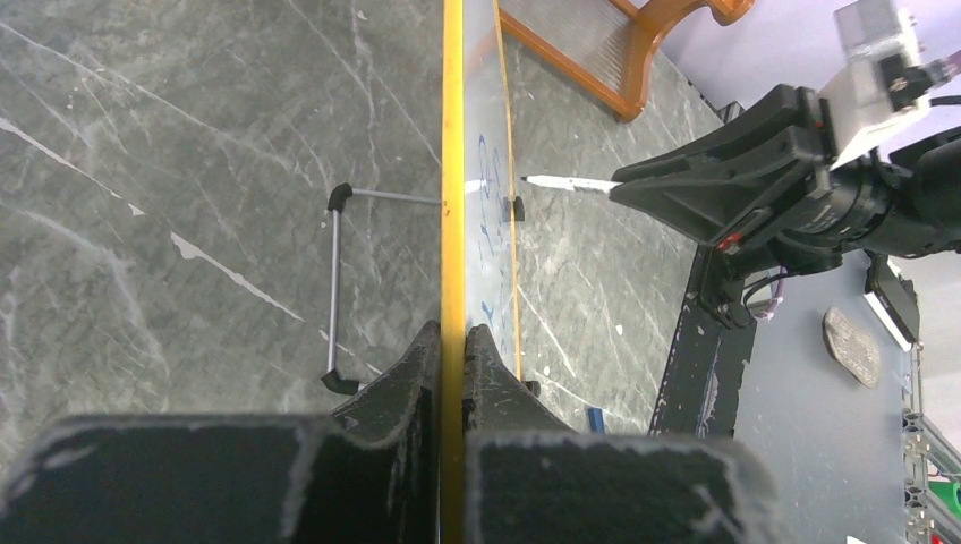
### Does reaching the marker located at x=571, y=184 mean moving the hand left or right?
Right

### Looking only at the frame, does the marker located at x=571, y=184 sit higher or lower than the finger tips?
Higher

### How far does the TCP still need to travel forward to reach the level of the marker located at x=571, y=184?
Roughly 20.4 cm

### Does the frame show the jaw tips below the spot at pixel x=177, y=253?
Yes

